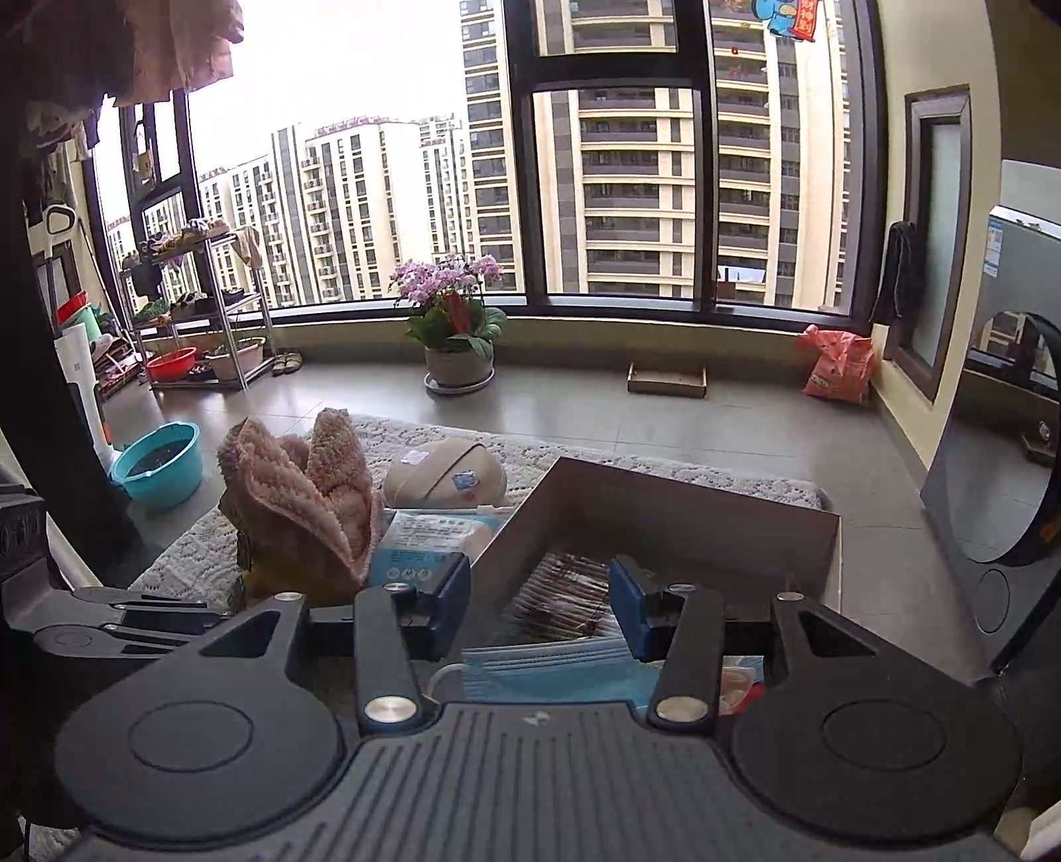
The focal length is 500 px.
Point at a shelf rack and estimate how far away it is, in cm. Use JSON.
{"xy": [192, 305], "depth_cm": 193.8}
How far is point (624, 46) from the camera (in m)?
1.352
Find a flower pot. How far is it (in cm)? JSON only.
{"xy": [458, 331], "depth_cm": 174.2}
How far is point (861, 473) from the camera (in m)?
1.247
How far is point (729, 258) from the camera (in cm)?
172.2
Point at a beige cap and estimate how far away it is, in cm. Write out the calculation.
Location: (444, 475)
Edges: (386, 474), (505, 471)
Apparent span = √((505 - 386)² + (474 - 471)²) = 119 px
Actual span ≈ 9.4 cm
Distance = focal length × actual span / apparent span = 500 × 9.4 / 119 = 39.5 cm
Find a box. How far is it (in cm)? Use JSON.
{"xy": [664, 510], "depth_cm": 31.9}
